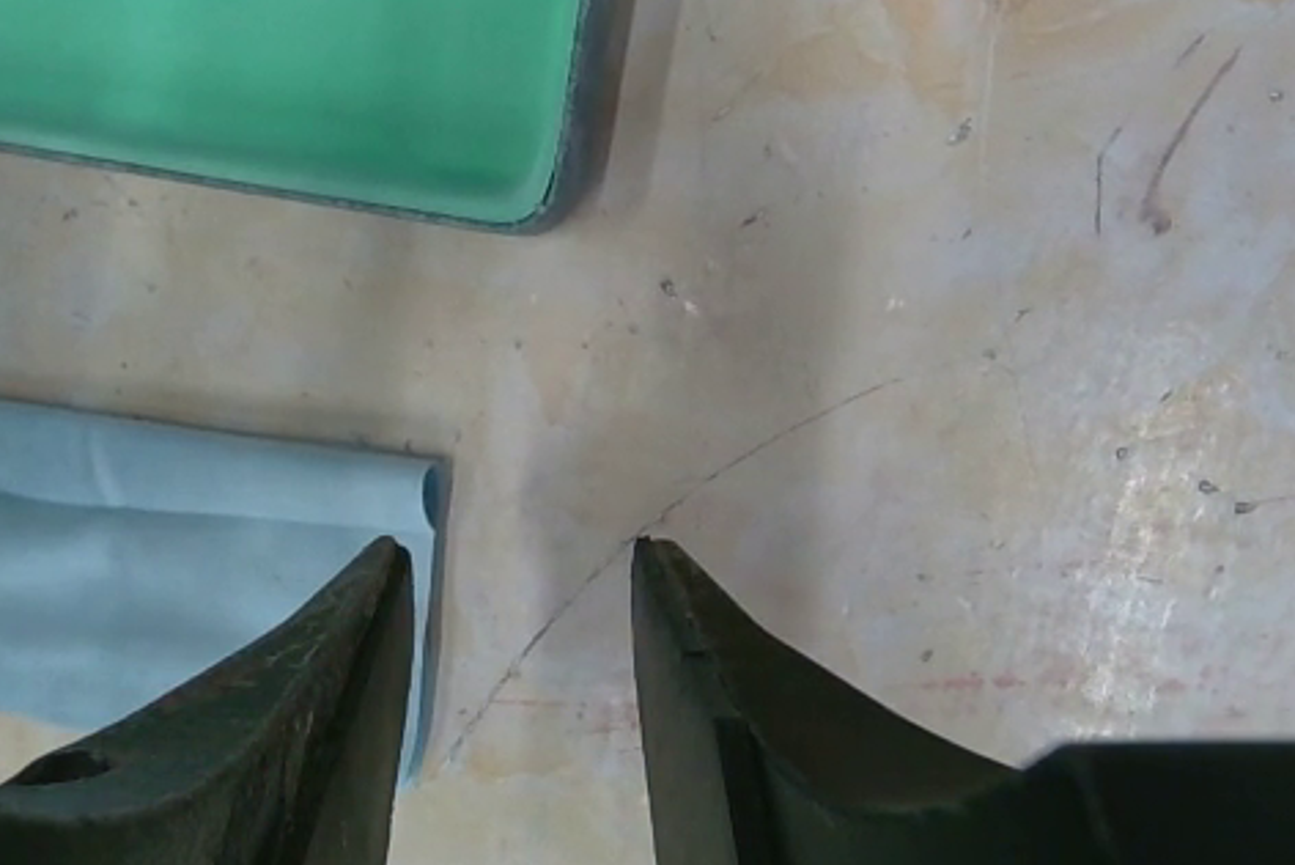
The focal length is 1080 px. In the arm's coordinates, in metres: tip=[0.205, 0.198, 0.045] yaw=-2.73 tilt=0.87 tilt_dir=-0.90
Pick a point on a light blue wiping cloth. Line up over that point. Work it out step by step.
Light blue wiping cloth: pixel (75, 561)
Going straight down, the gripper lands at: (591, 522)
Gap right in the picture ≈ -0.105 m
Gap up in the picture ≈ -0.012 m
Picture right, in the arm's axes = (cos(yaw), sin(yaw)) = (cos(-2.73), sin(-2.73)) = (-0.916, -0.400)
Picture up, in the arm's axes = (-sin(yaw), cos(yaw)) = (0.400, -0.916)
Move = gap right × picture right + gap up × picture up = -0.105 × (-0.916, -0.400) + (-0.012) × (0.400, -0.916) = (0.091, 0.053) m
New position = tip + move = (0.205, 0.198) + (0.091, 0.053) = (0.296, 0.251) m
Length of the move = √(0.091² + 0.053²) = 0.105 m
Lined up to begin with (within 0.02 m)? 0.105 ≥ 0.02, so no
